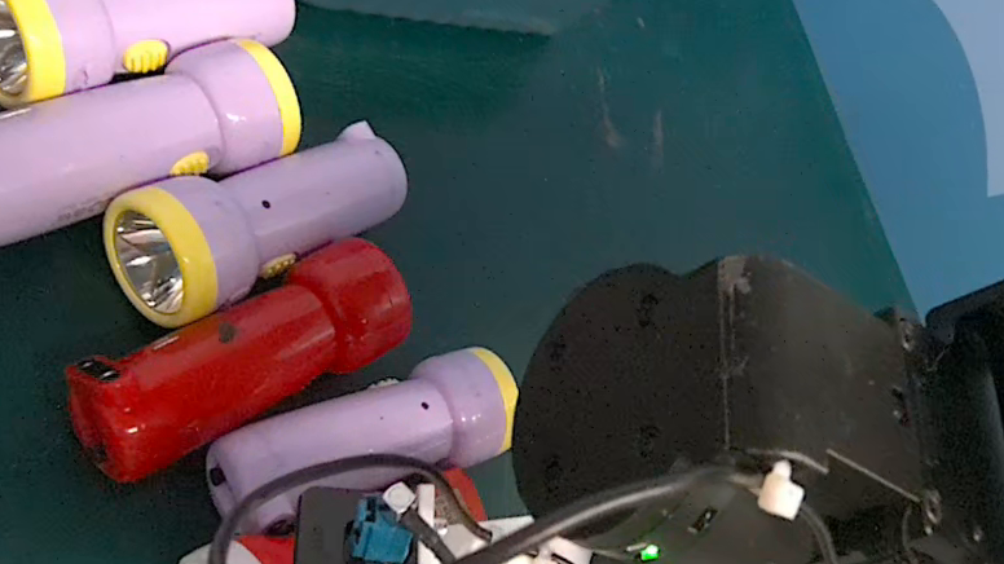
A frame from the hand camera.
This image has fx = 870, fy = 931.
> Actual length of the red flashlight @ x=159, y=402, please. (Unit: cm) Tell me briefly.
11.9 cm, roughly.
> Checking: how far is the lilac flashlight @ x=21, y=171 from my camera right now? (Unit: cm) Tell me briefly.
Approximately 26.4 cm.
